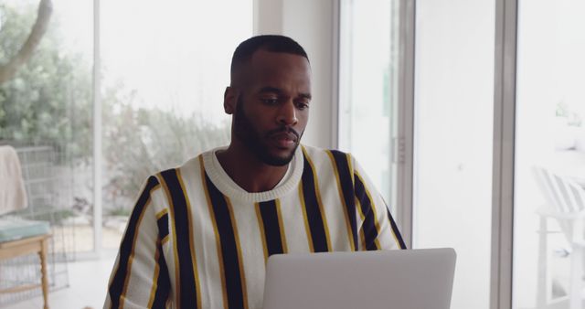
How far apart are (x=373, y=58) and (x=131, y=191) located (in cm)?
222

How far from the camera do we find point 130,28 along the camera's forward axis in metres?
4.79

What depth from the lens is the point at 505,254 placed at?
2.44 m

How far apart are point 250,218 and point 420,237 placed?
1.98 meters

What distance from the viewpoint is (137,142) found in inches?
190

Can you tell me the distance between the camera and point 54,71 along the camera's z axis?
4.47 m

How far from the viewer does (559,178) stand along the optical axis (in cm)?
222

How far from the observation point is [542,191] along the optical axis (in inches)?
89.9

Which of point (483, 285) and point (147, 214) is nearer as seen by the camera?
point (147, 214)

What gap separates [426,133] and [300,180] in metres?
1.82

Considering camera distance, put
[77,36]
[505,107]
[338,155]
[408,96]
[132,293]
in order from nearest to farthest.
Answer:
[132,293] → [338,155] → [505,107] → [408,96] → [77,36]

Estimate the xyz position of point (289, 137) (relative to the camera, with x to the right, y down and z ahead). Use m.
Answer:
(-0.01, -0.03, 1.19)

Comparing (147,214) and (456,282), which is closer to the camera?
(147,214)

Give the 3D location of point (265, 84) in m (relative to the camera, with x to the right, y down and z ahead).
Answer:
(-0.05, -0.12, 1.20)

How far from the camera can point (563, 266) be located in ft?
7.24

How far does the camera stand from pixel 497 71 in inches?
95.7

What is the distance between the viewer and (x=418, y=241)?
306 cm

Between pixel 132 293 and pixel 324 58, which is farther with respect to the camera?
pixel 324 58

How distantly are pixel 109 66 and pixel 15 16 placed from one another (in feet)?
2.35

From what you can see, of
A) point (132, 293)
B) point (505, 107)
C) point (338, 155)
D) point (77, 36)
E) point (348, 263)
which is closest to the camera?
point (348, 263)

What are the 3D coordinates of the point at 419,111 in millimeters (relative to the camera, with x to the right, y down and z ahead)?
(569, -191, 3037)

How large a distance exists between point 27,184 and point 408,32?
268cm

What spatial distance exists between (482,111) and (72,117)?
302 cm
